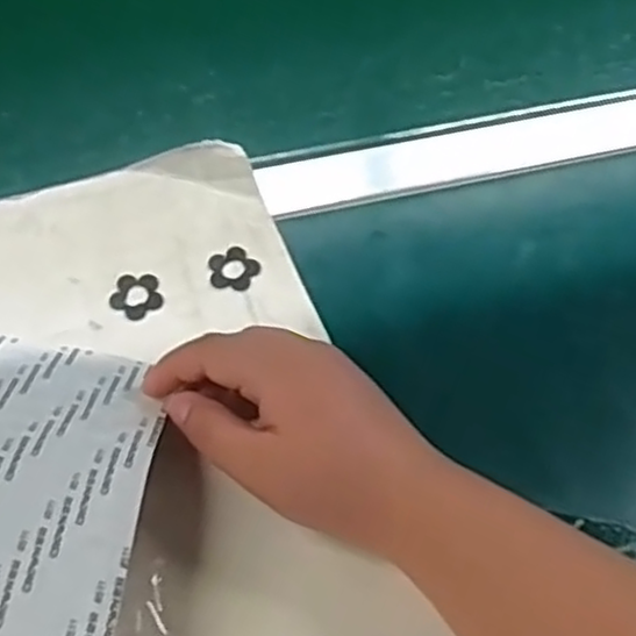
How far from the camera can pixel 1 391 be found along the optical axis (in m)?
0.35

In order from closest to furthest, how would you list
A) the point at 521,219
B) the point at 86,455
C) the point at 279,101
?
1. the point at 86,455
2. the point at 521,219
3. the point at 279,101

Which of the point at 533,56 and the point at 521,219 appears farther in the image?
the point at 533,56

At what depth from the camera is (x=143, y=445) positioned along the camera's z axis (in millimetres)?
328

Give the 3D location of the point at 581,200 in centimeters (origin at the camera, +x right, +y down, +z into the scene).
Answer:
(14.8, -6.9, 47.7)

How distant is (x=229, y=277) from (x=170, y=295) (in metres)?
0.03

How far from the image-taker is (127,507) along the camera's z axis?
1.008 ft

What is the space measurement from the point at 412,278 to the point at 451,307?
0.084 ft

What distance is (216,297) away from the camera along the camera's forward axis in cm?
41.9

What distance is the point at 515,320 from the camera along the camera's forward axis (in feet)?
1.43

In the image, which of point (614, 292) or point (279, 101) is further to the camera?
point (279, 101)

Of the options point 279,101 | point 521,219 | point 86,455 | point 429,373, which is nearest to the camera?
point 86,455

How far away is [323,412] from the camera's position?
1.094 ft

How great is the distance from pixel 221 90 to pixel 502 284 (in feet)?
0.71

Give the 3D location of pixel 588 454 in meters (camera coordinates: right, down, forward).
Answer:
(0.122, 0.060, 0.402)

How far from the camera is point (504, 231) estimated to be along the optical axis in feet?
1.51

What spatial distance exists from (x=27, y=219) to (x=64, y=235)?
0.080 feet

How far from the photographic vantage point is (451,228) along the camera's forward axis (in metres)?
0.46

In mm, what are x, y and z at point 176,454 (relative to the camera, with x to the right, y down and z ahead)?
(-60, 56, 349)

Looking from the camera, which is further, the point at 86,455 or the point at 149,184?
the point at 149,184

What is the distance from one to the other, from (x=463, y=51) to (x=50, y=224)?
12.34 inches

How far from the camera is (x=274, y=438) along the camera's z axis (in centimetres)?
32.5
